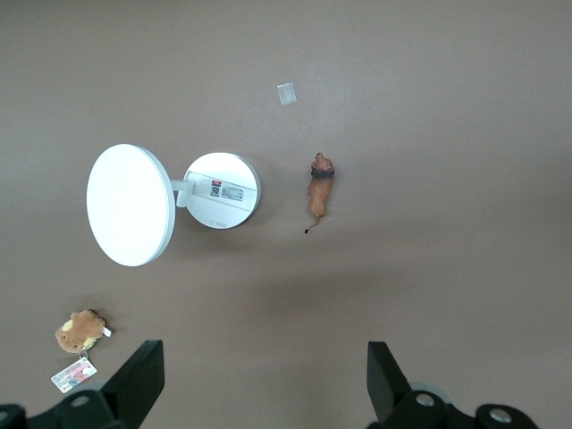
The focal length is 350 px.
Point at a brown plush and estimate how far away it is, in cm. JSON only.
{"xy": [80, 332], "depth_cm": 58.2}
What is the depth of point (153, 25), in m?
0.525
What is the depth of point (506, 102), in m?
0.509
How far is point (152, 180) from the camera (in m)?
0.319
